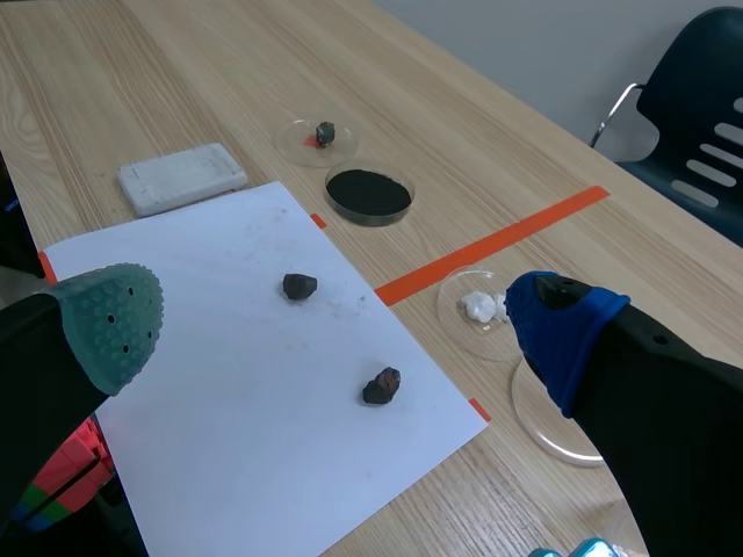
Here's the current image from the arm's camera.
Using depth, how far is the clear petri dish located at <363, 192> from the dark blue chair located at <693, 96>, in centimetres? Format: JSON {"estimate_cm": 90.3}
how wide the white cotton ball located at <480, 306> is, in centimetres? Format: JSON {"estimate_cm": 2.5}
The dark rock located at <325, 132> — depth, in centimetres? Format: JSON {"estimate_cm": 48.1}
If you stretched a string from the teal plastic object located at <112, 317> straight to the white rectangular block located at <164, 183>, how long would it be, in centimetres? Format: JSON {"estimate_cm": 34.6}
